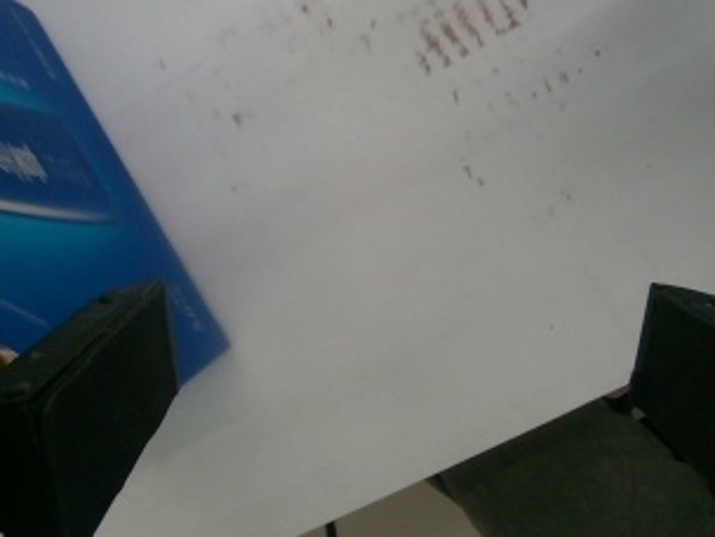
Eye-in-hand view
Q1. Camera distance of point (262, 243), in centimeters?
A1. Approximately 32.3 centimeters

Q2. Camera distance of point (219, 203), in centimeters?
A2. Approximately 32.2 centimeters

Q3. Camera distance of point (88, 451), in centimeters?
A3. Approximately 6.9 centimeters

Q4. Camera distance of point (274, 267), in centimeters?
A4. Approximately 32.4 centimeters

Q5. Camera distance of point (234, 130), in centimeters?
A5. Approximately 31.6 centimeters

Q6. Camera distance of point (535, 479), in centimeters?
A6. Approximately 38.2 centimeters

